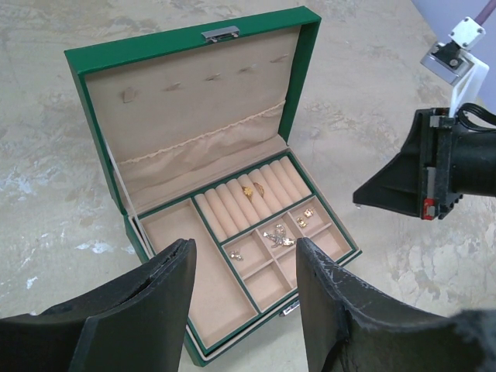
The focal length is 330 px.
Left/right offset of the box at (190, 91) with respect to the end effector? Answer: 5.8 centimeters to the left
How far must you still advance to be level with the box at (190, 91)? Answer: ~19.2 centimeters
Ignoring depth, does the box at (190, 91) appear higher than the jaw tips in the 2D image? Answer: yes
